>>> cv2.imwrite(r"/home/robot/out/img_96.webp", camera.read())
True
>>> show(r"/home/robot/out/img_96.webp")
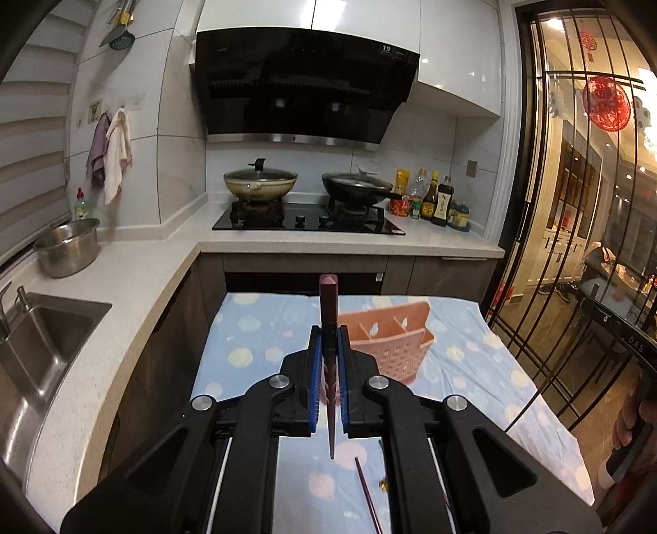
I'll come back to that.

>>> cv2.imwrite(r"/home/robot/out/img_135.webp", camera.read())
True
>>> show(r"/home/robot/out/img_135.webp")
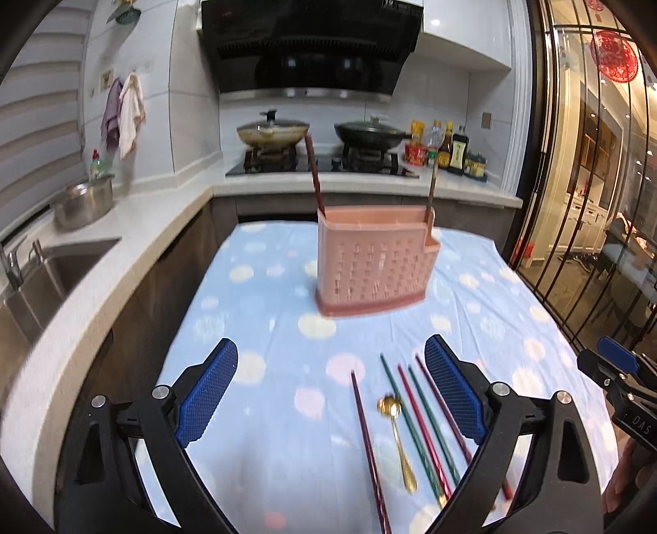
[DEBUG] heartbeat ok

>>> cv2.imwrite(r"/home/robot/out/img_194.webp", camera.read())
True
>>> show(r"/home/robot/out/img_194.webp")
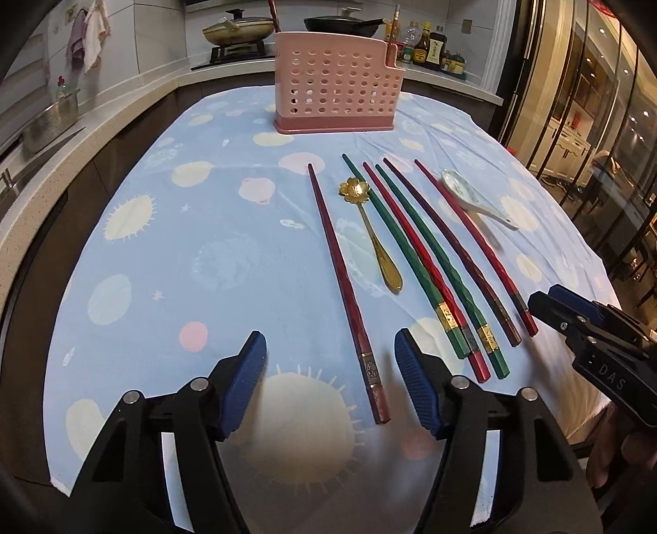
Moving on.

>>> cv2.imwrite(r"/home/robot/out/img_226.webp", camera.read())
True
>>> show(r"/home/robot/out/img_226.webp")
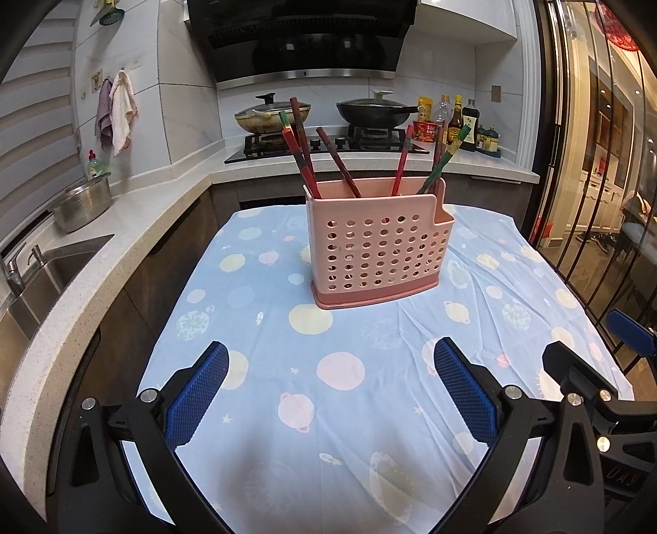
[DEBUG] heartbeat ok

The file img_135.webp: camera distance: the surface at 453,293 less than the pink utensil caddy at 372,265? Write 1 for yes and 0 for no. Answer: 0
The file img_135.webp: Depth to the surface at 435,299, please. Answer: Roughly 16.3 inches
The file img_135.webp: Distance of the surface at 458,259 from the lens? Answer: Roughly 21.1 inches
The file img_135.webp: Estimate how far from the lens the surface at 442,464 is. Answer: Roughly 7.3 inches
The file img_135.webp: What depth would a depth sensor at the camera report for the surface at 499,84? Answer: Roughly 32.9 inches
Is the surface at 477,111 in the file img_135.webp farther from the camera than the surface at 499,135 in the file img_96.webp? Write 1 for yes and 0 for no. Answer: 1
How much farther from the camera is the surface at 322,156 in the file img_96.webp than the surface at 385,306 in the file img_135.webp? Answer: 34.4 inches
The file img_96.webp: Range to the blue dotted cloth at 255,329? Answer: Roughly 19.8 inches
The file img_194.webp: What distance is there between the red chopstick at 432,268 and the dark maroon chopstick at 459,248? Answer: Roughly 1.6 inches
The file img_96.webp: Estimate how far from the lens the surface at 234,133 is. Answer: Roughly 41.8 inches
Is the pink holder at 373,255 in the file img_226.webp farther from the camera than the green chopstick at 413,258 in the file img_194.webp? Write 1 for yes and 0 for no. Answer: 1
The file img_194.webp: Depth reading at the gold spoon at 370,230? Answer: Roughly 7.8 inches
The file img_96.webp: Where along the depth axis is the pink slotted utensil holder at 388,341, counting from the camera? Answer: Roughly 12.5 inches
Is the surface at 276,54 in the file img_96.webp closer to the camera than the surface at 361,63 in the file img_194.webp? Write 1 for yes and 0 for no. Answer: 0
